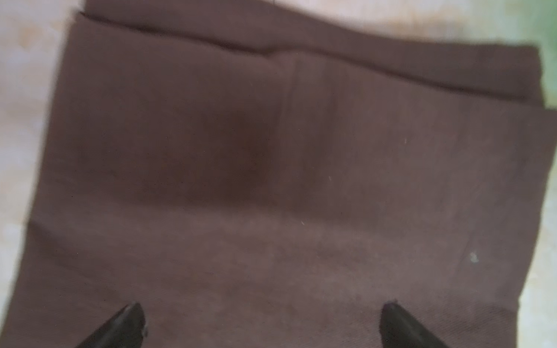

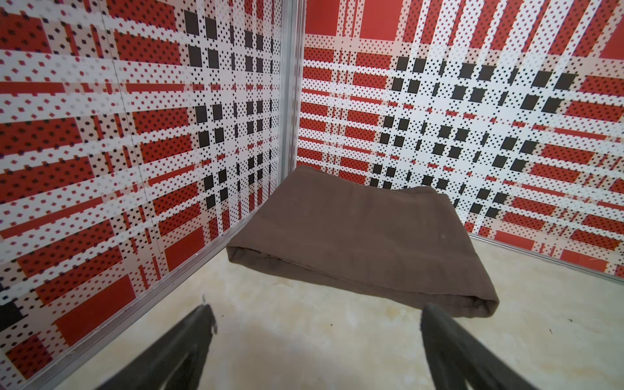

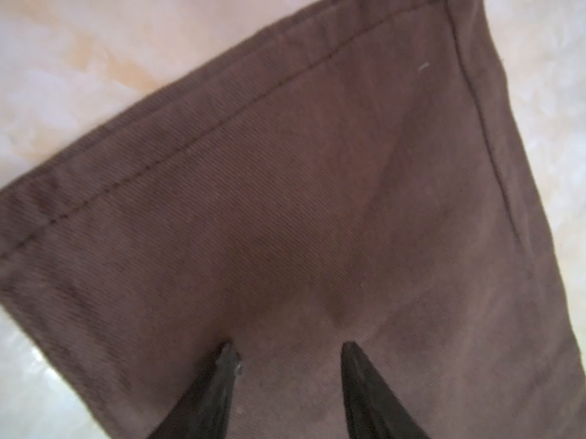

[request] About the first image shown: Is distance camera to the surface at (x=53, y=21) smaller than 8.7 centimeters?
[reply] nope
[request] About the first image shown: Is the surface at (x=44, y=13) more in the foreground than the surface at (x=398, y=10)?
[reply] yep
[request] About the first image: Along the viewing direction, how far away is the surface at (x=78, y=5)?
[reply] 18.8 centimeters
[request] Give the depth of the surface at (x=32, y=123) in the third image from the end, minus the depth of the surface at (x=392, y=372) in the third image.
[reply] 6.4 centimeters
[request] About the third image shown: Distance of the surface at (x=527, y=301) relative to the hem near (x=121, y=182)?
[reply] 19.5 centimeters
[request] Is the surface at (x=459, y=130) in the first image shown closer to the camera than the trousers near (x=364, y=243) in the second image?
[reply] yep
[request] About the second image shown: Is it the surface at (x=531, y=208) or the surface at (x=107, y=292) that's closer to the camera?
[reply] the surface at (x=107, y=292)
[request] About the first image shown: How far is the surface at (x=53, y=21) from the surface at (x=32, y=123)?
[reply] 7.8 centimeters
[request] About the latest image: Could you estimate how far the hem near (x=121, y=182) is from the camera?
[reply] 8.0 centimeters
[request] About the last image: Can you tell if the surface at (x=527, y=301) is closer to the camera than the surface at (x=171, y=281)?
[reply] nope
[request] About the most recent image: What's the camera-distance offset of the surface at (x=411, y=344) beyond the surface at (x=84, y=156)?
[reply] 3.5 centimeters
